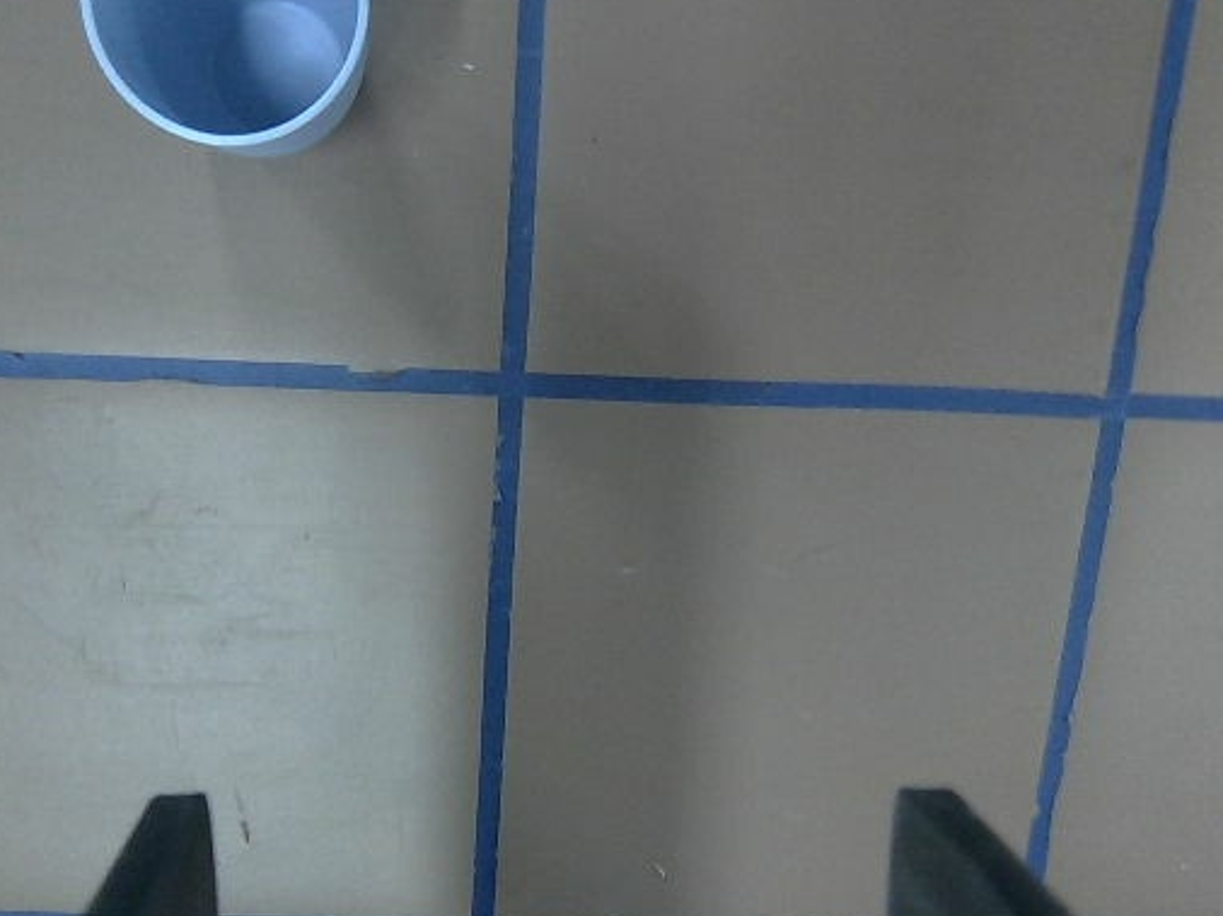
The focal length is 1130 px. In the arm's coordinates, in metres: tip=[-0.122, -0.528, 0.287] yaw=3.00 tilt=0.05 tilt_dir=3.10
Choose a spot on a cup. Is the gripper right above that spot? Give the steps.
Cup: at (225, 47)
Going straight down, the gripper lands at: (480, 490)
Error right in the picture ≈ -0.089 m
Error up in the picture ≈ 0.165 m
Picture right, in the arm's axes = (cos(yaw), sin(yaw)) = (cos(3.00), sin(3.00)) = (-0.990, 0.141)
Picture up, in the arm's axes = (-sin(yaw), cos(yaw)) = (-0.141, -0.990)
Move = error right × picture right + error up × picture up = -0.089 × (-0.990, 0.141) + 0.165 × (-0.141, -0.990) = (0.065, -0.176) m
Goal = tip + move = (-0.122, -0.528) + (0.065, -0.176) = (-0.057, -0.704) m
Length of the move = √(0.065² + (-0.176)²) = 0.188 m
Lined up (within 0.02 m)? 0.188 ≥ 0.02, so no
